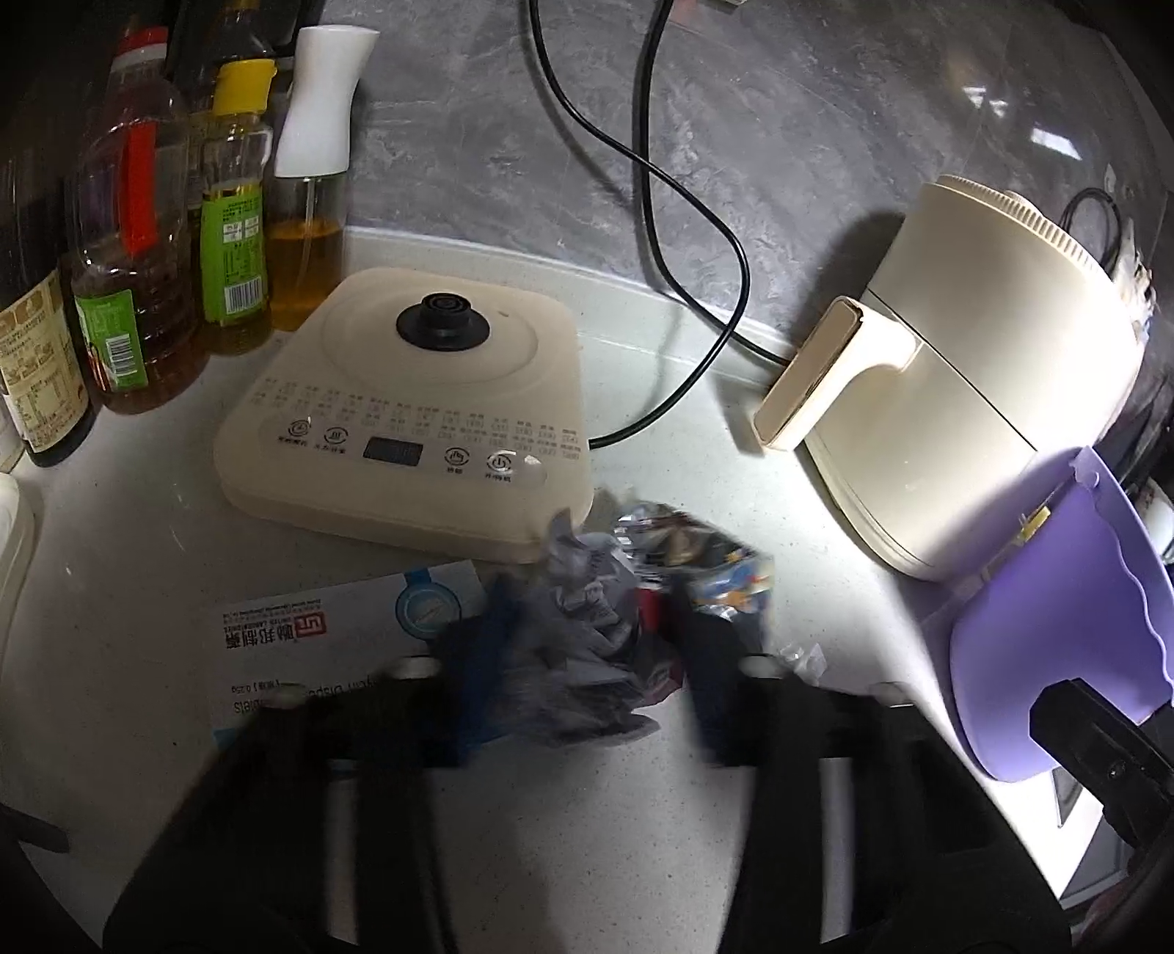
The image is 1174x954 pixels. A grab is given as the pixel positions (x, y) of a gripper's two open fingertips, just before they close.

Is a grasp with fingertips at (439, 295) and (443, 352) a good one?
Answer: Yes

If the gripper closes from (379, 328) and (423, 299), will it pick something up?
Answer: No

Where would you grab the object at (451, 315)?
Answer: [[399, 304], [492, 340]]

